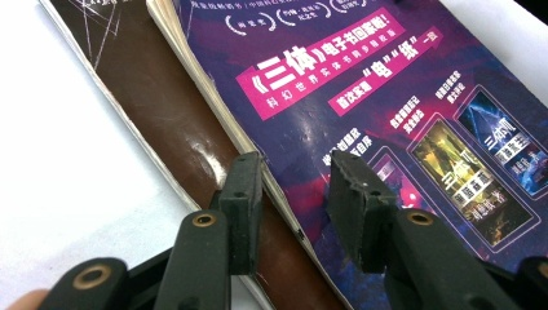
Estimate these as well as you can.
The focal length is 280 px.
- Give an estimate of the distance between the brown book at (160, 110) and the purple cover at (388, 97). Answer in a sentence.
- Taking depth into account, the brown book at (160, 110) and the purple cover at (388, 97) are 109 millimeters apart.
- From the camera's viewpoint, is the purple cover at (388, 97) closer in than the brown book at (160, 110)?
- no
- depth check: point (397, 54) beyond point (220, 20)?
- yes
